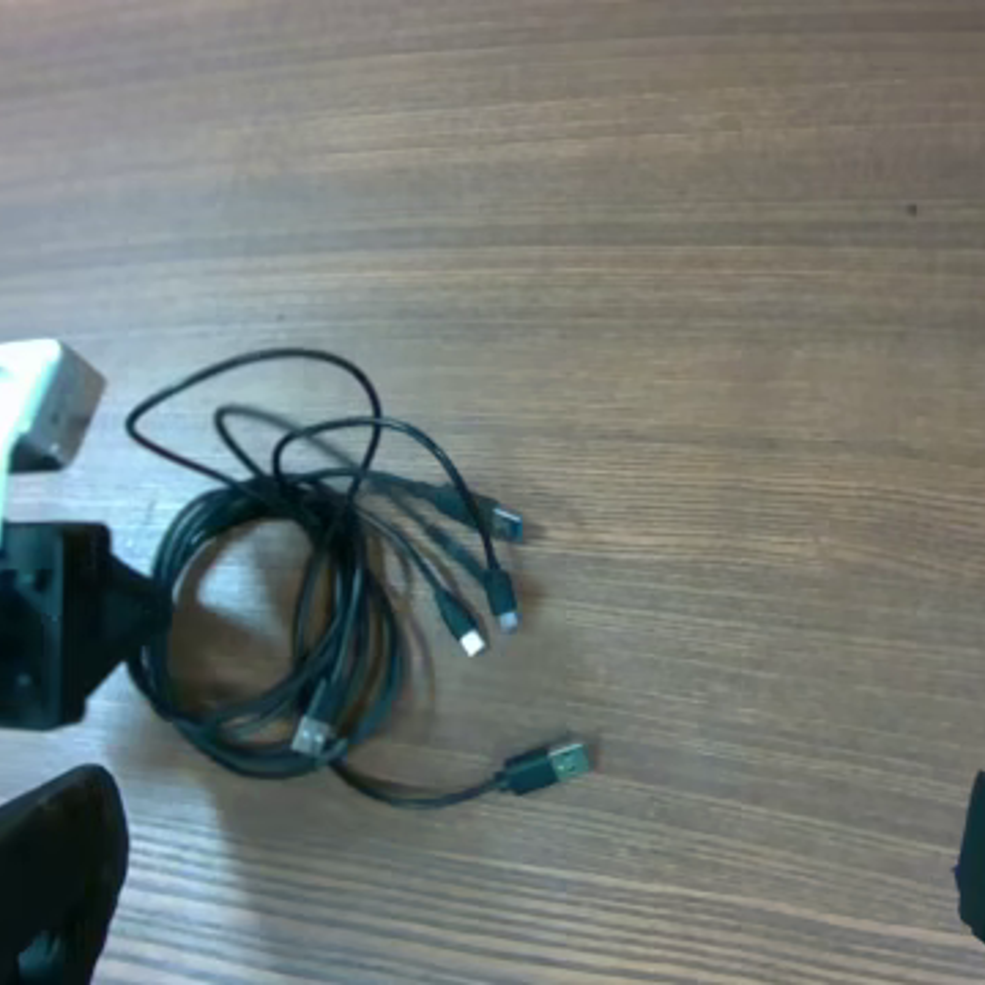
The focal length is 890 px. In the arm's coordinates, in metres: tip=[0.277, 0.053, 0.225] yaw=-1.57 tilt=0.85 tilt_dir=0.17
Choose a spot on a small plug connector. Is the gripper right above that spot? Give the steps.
Small plug connector: at (551, 764)
Spot straight below the gripper: (687, 854)
Gap right in the image ≈ -0.048 m
Gap up in the image ≈ 0.031 m
Image right, in the arm's axes = (cos(yaw), sin(yaw)) = (cos(-1.57), sin(-1.57)) = (0.001, -1.000)
Image up, in the arm's axes = (-sin(yaw), cos(yaw)) = (1.000, 0.001)
Move = gap right × image right + gap up × image up = -0.048 × (0.001, -1.000) + 0.031 × (1.000, 0.001) = (0.031, 0.048) m
Goal = tip + move = (0.277, 0.053) + (0.031, 0.048) = (0.308, 0.101) m
Distance to move = √(0.031² + 0.048²) = 0.057 m
Lined up (within 0.02 m)? 0.057 ≥ 0.02, so no
